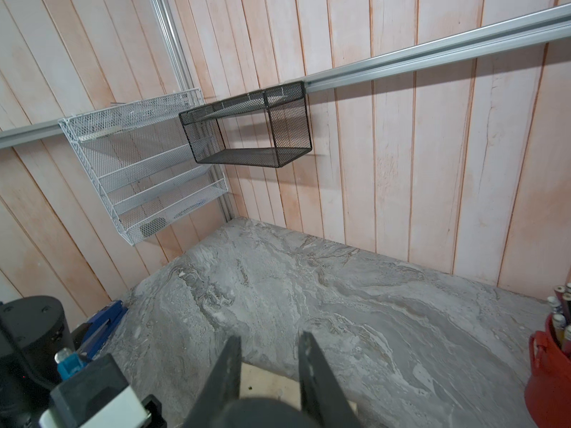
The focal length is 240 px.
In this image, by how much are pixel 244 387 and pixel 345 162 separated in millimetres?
443

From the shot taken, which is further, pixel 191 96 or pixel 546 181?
pixel 191 96

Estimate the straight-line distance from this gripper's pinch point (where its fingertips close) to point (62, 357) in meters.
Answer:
0.186

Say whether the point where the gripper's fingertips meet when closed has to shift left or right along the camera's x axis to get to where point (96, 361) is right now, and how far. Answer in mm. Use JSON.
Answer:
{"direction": "left", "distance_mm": 128}

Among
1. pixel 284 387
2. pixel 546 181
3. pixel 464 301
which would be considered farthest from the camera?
pixel 464 301

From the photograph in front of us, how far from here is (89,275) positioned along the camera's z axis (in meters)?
0.643

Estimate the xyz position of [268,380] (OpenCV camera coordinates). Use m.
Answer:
(-0.026, 0.226, 0.350)

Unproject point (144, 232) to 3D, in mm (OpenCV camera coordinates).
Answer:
(-375, 46, 615)

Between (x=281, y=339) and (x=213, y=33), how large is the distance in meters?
0.705

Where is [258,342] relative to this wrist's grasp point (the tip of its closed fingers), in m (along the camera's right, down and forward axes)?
(-0.047, 0.176, 0.355)

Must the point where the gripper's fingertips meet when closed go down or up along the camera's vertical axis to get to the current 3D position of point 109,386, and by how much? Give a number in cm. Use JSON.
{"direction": "down", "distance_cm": 5.7}

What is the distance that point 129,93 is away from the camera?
25.45 inches

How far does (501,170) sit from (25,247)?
0.978 m

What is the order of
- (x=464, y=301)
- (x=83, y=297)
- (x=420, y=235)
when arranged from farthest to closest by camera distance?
(x=83, y=297) > (x=420, y=235) > (x=464, y=301)

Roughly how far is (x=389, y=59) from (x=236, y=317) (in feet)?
1.713

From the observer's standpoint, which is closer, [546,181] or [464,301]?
[546,181]

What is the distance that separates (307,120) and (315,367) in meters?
0.480

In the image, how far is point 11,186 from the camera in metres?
0.508

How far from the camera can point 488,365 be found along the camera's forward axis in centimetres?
35.1

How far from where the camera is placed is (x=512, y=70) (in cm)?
33.3

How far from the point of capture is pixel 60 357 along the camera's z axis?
0.171 meters

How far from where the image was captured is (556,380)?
0.859 feet

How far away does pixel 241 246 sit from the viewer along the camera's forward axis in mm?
745

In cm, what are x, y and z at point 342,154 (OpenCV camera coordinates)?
(12.6, -12.5, 54.2)

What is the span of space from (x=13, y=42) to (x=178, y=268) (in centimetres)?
61.3

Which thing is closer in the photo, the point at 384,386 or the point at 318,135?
the point at 384,386

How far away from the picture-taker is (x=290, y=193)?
704 mm
